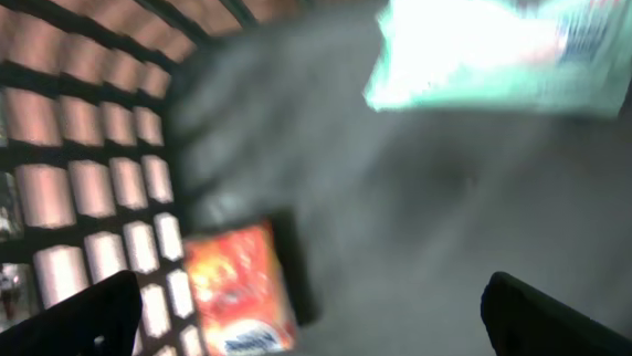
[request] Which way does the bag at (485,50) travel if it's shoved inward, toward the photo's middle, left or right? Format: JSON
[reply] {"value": "left"}
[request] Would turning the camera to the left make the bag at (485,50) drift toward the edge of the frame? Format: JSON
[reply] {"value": "yes"}
